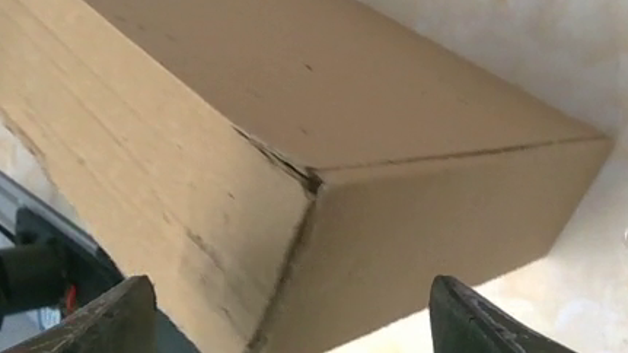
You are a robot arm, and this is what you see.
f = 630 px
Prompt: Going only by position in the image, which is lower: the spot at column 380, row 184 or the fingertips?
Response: the fingertips

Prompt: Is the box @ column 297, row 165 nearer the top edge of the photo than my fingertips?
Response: yes

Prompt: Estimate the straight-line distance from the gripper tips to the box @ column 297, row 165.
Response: 1.2 inches

